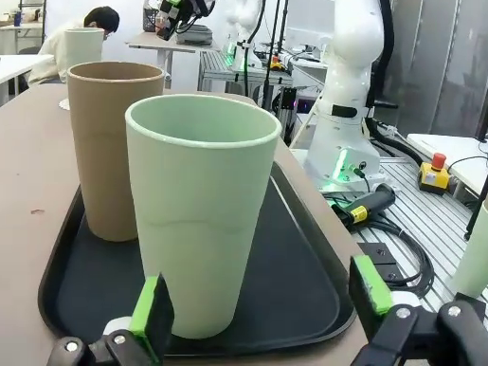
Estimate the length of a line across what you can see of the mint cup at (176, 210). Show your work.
Real span ≈ 7.1 cm
Endpoints: (133, 200), (254, 229)
Span in pixels = √((254 - 133)² + (229 - 200)²) = 124 px
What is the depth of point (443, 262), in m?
0.568
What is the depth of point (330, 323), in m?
0.249
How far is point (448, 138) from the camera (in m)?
1.093
